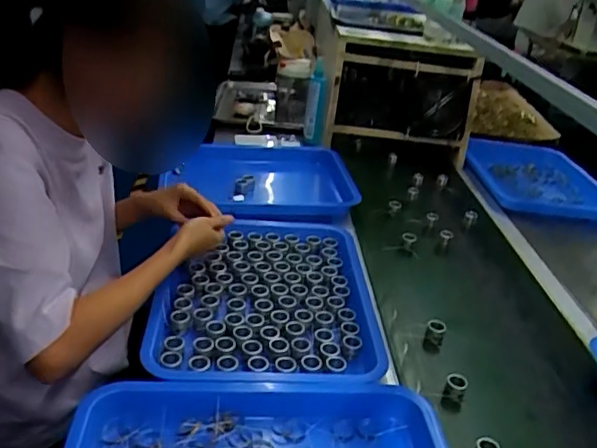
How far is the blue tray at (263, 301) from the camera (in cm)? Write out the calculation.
Opposite edges: (140, 350), (387, 353)
Actual span ≈ 34.7 cm
Span in the image = √((387 - 140)² + (353 - 350)²) = 247 px
Focal length ≈ 590 px
Depth = focal length × actual span / span in the image = 590 × 34.7 / 247 = 82.9 cm
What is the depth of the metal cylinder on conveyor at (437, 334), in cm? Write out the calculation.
Opposite edges: (439, 319), (431, 343)
Actual span ≈ 3.5 cm
Span in the image = √((439 - 431)² + (343 - 319)²) = 25 px
Depth = focal length × actual span / span in the image = 590 × 3.5 / 25 = 82.6 cm
